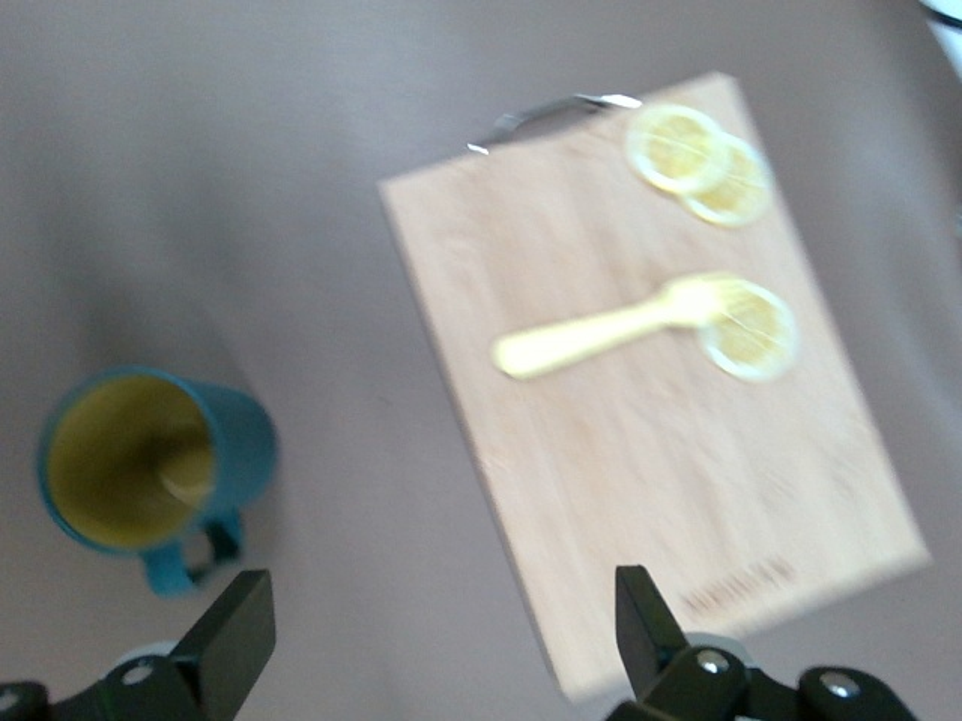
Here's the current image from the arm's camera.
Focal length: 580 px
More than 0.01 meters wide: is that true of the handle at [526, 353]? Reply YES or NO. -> YES.
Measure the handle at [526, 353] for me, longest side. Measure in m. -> 0.11 meters.
